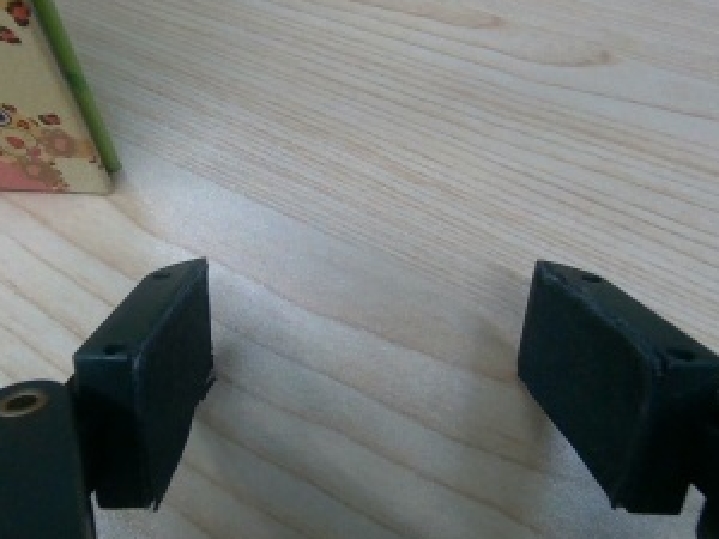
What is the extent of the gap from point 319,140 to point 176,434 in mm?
89

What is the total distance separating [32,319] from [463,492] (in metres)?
0.096

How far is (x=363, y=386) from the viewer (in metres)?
0.106

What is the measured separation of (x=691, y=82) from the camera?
15.6 cm

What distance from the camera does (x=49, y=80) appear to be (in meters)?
0.099

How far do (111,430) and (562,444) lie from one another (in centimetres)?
8.2

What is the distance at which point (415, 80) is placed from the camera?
0.496 ft

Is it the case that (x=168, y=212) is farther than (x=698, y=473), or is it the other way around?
(x=168, y=212)

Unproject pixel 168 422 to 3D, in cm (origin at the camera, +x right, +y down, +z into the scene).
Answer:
(-2.6, 2.1, 7.0)

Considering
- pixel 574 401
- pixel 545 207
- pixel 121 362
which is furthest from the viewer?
pixel 545 207

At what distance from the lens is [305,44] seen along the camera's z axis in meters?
0.156

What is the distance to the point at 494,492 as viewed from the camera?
98mm

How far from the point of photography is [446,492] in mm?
98

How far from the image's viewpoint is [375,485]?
97mm

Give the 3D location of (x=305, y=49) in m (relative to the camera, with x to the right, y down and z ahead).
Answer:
(-0.016, -0.066, 0.155)

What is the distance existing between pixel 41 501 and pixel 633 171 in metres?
0.144

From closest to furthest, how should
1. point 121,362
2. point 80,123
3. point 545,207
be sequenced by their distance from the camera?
point 121,362, point 80,123, point 545,207

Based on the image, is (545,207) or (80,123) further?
(545,207)

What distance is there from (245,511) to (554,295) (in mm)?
66

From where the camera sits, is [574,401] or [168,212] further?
[168,212]

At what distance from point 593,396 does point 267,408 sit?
0.193 ft

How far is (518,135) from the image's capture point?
0.142 meters

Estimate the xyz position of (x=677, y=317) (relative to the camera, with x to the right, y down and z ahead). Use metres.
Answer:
(0.069, 0.010, 0.119)
